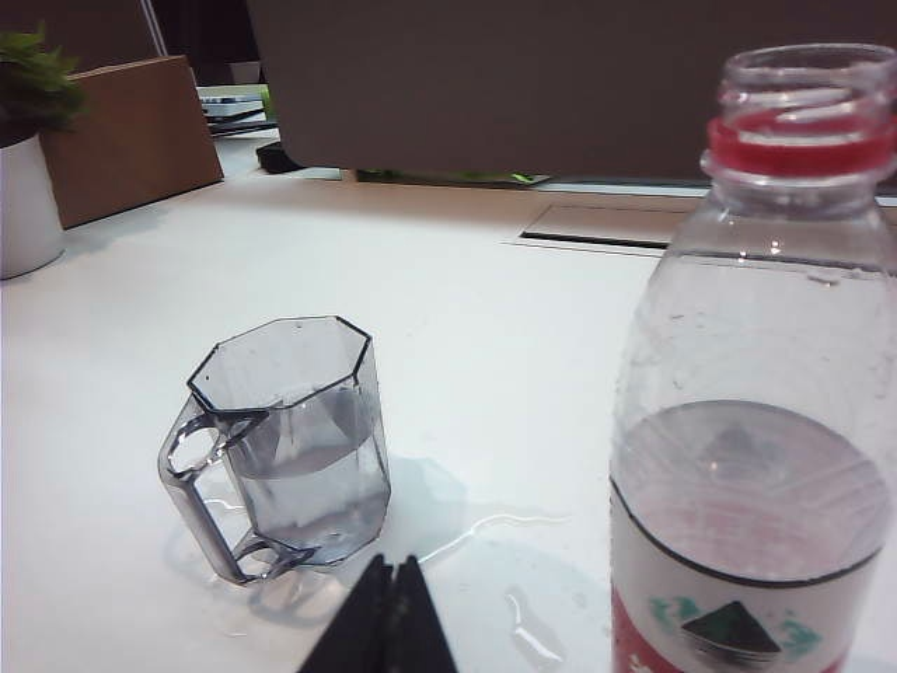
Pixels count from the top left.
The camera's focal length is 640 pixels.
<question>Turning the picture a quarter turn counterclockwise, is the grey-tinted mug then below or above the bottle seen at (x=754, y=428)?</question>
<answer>Below</answer>
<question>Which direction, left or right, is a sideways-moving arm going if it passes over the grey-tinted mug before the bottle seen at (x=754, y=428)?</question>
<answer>Right</answer>
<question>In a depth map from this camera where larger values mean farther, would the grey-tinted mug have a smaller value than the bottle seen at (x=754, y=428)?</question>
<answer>No</answer>
